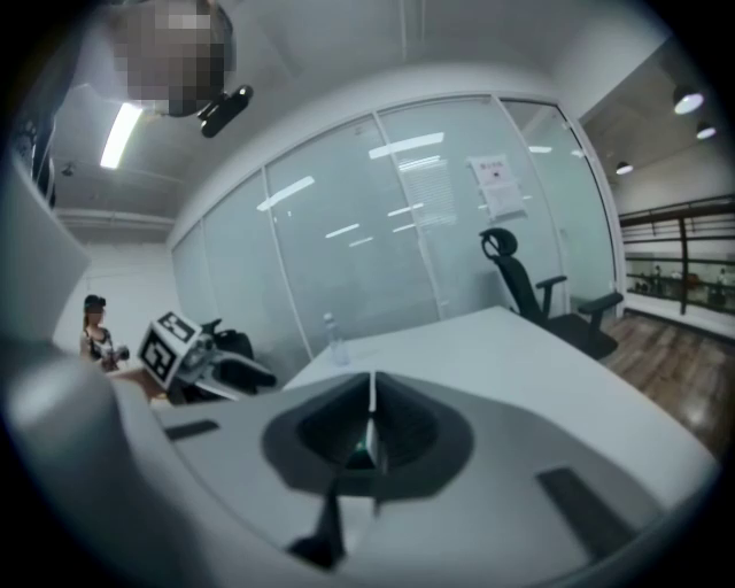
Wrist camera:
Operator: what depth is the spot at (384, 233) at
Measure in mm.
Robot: roughly 1142 mm
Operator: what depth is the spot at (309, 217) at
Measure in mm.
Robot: roughly 1229 mm
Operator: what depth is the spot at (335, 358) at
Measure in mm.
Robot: roughly 697 mm
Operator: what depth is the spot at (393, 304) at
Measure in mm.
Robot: roughly 1190 mm
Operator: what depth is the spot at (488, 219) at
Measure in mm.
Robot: roughly 1000 mm
